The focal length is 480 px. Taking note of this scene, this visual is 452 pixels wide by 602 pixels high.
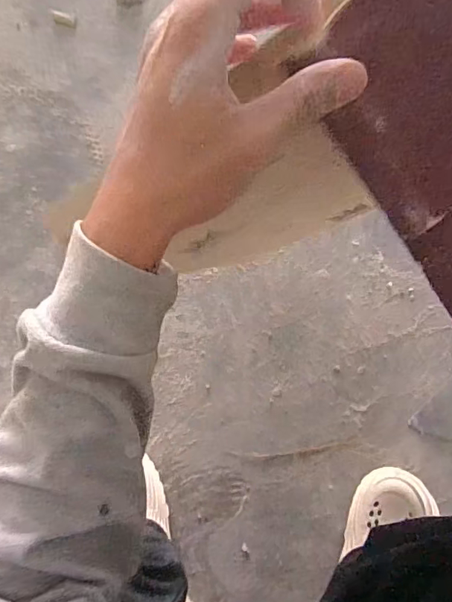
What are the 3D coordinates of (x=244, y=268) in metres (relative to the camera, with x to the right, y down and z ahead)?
(0.028, -0.033, 0.631)

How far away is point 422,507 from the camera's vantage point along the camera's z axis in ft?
1.742

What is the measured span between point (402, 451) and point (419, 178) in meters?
0.459

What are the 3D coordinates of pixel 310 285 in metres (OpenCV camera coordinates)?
(0.114, -0.012, 0.625)

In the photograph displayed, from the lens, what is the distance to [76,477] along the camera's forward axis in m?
0.235

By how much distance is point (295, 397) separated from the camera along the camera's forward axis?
611mm

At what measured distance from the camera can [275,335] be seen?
624 millimetres

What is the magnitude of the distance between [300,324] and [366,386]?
0.391 feet

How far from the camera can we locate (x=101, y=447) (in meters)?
0.242

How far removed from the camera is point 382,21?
0.672ft

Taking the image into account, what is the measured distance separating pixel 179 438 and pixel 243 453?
0.279 feet

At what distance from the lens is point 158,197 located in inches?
8.10

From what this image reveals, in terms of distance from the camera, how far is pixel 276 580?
0.581 metres

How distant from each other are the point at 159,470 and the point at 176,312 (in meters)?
0.206

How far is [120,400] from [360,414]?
43.9 centimetres

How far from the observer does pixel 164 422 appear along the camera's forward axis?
2.014 feet

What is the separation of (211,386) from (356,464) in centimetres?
21.5

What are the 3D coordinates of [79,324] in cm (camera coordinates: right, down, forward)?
(-6.3, 1.4, 21.9)
